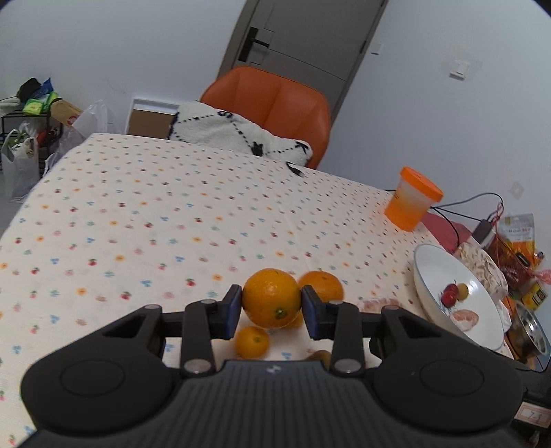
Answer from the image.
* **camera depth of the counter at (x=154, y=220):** 245 millimetres
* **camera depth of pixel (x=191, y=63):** 1243 millimetres
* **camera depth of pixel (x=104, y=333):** 68 millimetres
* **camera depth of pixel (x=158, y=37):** 1069 millimetres
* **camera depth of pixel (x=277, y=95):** 854 millimetres
